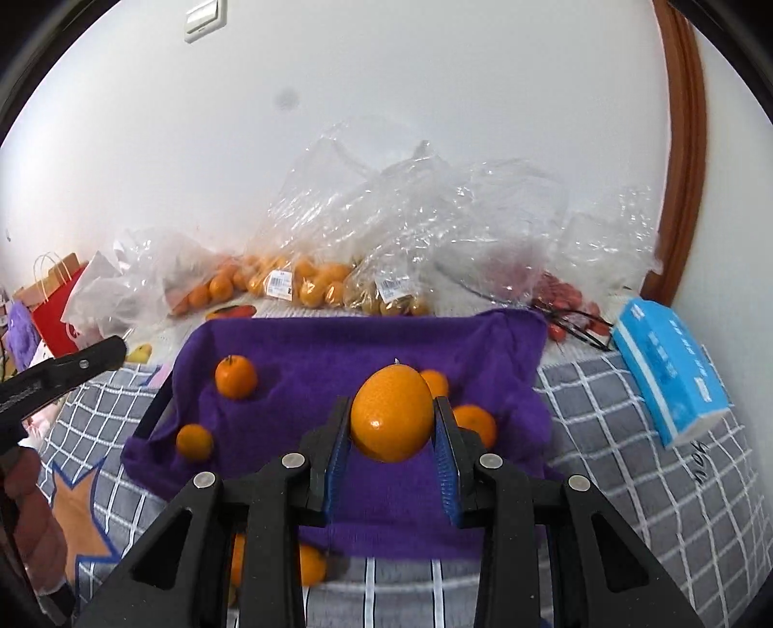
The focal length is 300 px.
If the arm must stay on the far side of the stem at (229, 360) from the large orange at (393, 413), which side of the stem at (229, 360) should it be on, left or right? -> Left.
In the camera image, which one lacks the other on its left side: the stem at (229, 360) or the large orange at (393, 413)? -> The stem.
